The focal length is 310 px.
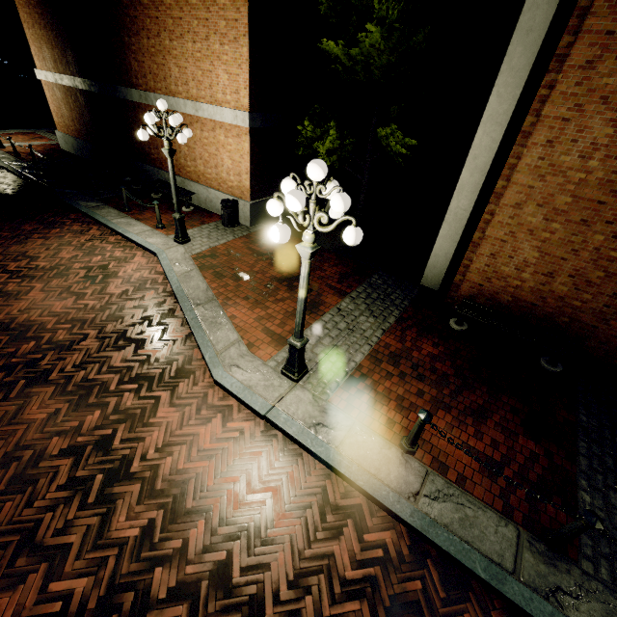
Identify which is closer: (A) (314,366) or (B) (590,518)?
(B) (590,518)

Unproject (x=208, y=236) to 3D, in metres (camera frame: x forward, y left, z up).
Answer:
(10.11, 3.27, 2.35)

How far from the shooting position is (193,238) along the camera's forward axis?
9883 millimetres

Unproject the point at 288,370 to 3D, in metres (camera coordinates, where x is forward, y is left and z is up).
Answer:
(5.62, 0.36, -1.13)

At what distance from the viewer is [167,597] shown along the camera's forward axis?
3311 millimetres

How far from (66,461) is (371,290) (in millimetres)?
7091

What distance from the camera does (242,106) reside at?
9.18 metres

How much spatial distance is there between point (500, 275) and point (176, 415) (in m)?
7.39

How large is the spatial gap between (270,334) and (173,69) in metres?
9.78

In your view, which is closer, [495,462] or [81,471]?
[81,471]

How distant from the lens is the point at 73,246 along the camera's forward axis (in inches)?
355

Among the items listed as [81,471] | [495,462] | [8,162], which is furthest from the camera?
[8,162]

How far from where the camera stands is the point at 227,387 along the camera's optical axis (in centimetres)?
539

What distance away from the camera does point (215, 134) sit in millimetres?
10281

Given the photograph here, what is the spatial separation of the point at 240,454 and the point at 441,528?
2871 mm

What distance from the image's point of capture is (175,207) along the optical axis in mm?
8953

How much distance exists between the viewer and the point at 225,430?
4902mm

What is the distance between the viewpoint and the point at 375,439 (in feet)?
16.0

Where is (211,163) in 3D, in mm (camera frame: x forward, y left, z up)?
(10969, 3445, 5159)

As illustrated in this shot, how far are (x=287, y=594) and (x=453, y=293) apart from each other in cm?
719

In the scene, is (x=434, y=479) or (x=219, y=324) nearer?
(x=434, y=479)

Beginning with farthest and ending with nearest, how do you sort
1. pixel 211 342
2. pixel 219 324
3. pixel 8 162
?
pixel 8 162
pixel 219 324
pixel 211 342

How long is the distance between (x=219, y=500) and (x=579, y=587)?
176 inches
